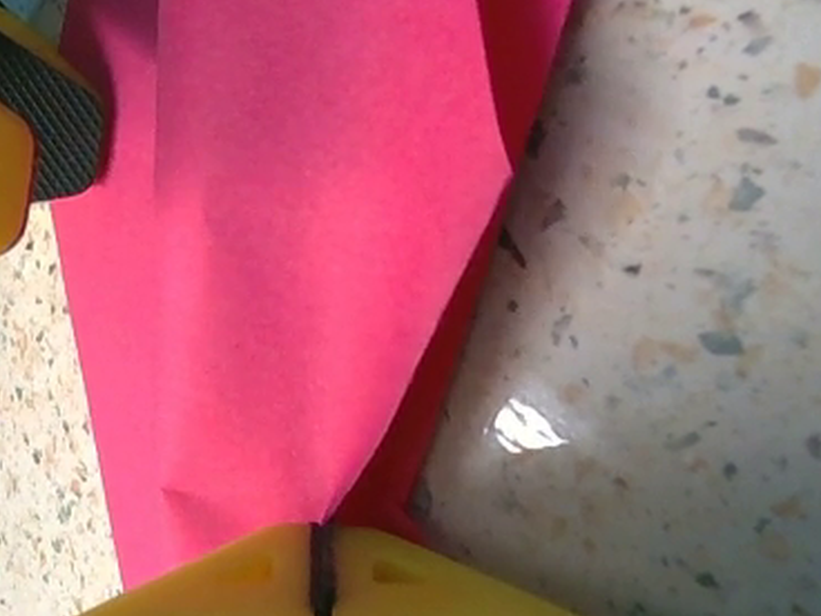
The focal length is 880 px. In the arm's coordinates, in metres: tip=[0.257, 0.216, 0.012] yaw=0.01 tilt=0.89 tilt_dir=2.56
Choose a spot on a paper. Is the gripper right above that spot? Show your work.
Paper: pixel (291, 108)
Where the gripper would land: (368, 558)
Error right in the image ~ 0.002 m
Error up in the image ~ 0.049 m
Image right, in the arm's axes = (cos(yaw), sin(yaw)) = (cos(0.01), sin(0.01)) = (1.000, 0.010)
Image up, in the arm's axes = (-sin(yaw), cos(yaw)) = (-0.010, 1.000)
Move = error right * image right + error up * image up = 0.002 * (1.000, 0.010) + 0.049 * (-0.010, 1.000) = (0.002, 0.049) m
Goal = tip + move = (0.257, 0.216) + (0.002, 0.049) = (0.259, 0.265) m
Distance to move = sqrt(0.002**2 + 0.049**2) = 0.049 m
Lined up (within 0.02 m)? 0.049 >= 0.02, so no
